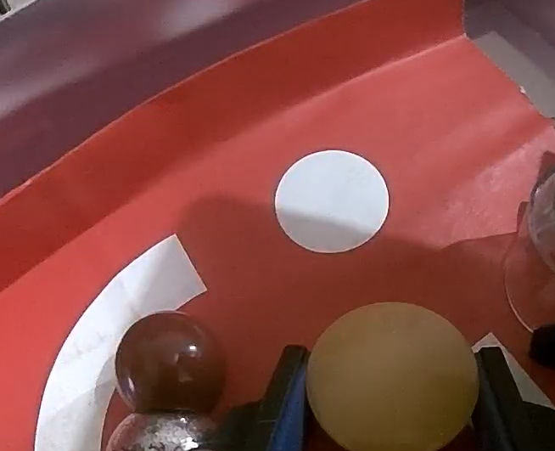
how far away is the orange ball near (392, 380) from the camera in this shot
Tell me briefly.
The estimated depth of the orange ball near (392, 380) from the camera is 10.6 cm.
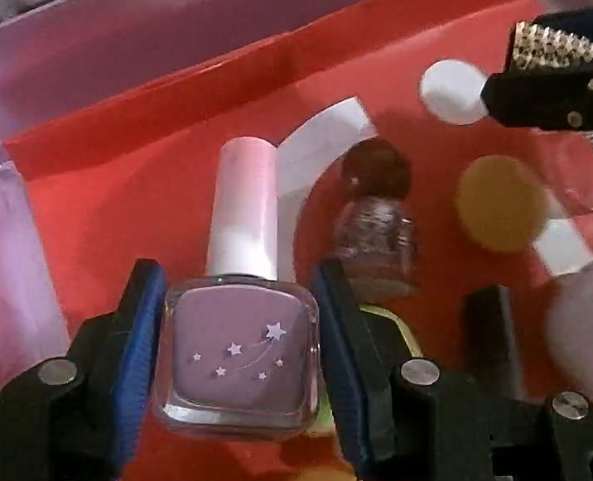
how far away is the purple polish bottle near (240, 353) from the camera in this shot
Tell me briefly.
The estimated depth of the purple polish bottle near (240, 353) from the camera is 10.6 cm.
